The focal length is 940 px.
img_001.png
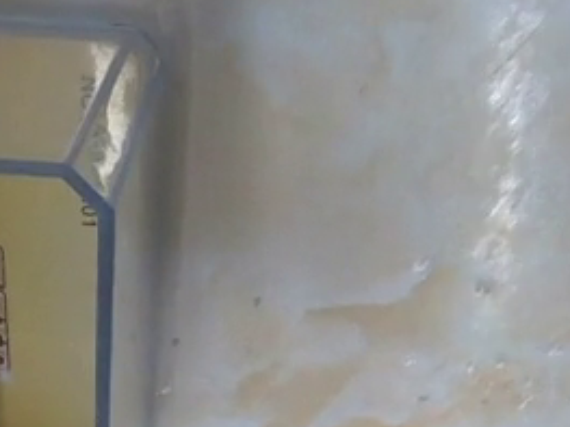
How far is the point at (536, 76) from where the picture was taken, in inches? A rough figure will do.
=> 6 inches
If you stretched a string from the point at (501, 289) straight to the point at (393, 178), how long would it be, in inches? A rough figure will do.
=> 1 inch
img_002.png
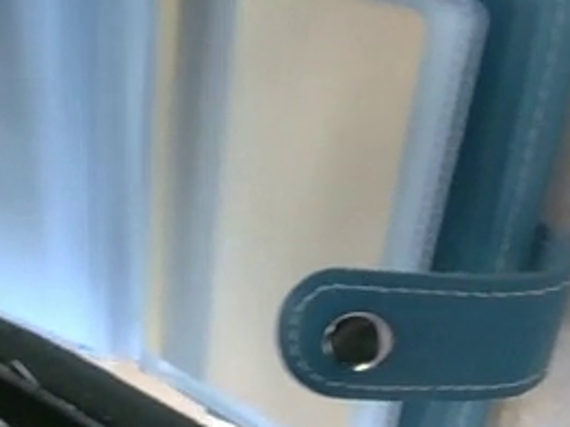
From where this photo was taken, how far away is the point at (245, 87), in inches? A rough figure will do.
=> 7 inches
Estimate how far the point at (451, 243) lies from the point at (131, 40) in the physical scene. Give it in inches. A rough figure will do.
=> 3 inches
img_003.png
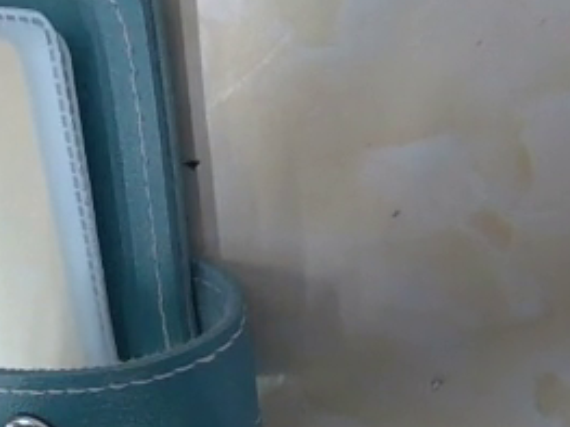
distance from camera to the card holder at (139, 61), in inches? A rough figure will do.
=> 4 inches
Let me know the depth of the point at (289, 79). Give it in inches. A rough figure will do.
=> 4 inches
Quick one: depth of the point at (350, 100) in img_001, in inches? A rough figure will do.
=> 6 inches
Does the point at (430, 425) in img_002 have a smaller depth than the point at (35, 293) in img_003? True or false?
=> False
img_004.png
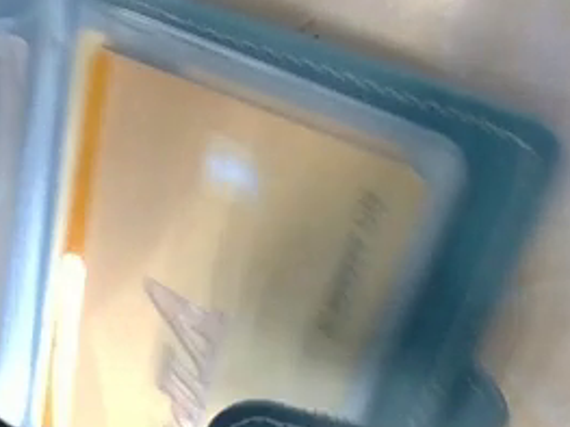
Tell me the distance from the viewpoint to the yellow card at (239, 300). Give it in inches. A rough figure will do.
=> 6 inches
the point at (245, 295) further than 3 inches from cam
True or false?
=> True
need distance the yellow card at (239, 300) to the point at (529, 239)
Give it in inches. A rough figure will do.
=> 2 inches
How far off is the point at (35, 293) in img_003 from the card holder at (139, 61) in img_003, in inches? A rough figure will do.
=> 2 inches
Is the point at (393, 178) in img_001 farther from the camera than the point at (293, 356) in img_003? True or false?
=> True
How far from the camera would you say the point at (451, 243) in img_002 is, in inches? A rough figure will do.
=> 6 inches
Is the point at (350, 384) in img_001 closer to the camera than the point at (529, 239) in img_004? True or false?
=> False
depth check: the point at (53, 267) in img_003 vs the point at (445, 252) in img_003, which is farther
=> The point at (53, 267) in img_003
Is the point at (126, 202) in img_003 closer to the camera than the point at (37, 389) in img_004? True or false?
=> True
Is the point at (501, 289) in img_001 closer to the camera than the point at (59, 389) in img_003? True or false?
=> False
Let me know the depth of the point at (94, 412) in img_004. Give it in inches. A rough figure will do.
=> 7 inches
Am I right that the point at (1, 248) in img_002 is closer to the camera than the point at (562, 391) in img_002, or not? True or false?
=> False
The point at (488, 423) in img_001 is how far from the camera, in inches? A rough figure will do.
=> 7 inches
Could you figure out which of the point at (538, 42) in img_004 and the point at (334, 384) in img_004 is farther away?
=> The point at (334, 384) in img_004
